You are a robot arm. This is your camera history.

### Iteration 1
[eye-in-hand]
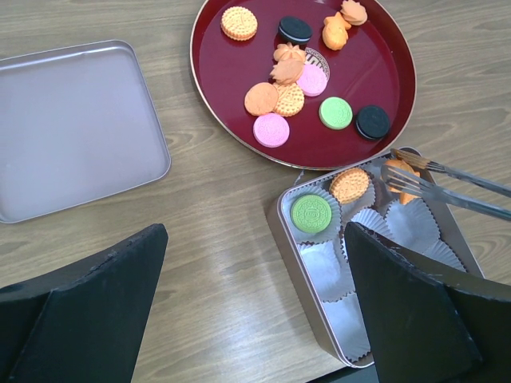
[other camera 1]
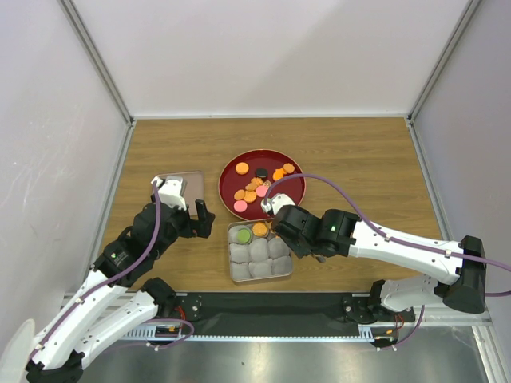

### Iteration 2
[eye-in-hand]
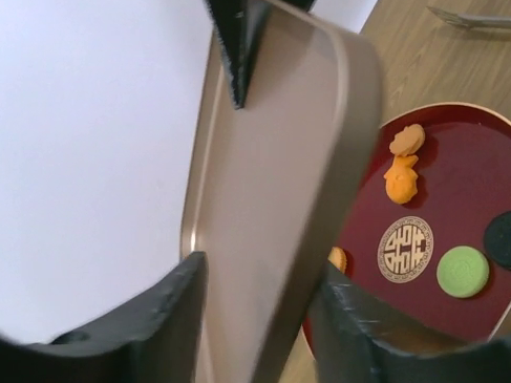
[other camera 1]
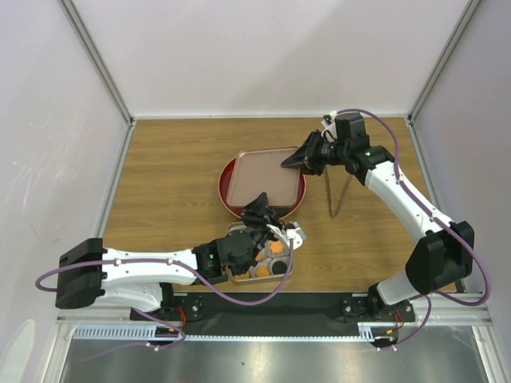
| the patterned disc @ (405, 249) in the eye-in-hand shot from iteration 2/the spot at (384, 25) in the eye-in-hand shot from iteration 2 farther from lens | The spot at (384, 25) in the eye-in-hand shot from iteration 2 |
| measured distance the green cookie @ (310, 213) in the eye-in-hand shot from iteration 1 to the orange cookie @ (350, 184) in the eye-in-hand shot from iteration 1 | 2.2 inches |
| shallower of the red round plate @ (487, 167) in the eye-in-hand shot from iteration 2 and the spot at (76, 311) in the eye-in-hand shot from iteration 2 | The red round plate @ (487, 167) in the eye-in-hand shot from iteration 2 |
